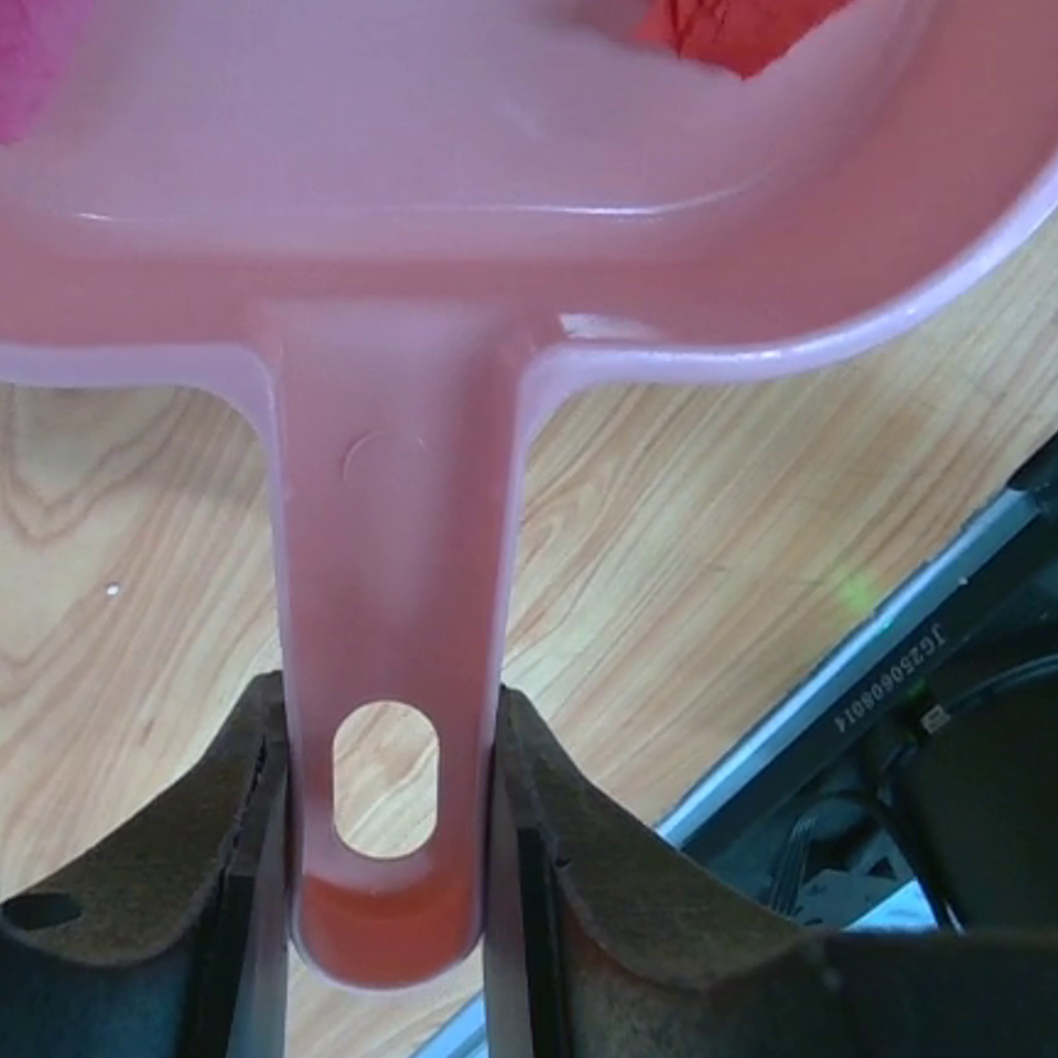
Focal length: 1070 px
**Question:** Does the handle need to move down or up in the image so that it reaches the pink dustpan?
**Answer:** Up.

**Question:** Is the handle narrow enough to fit between fingers with a 0.5 inches opening? True or false?
**Answer:** False.

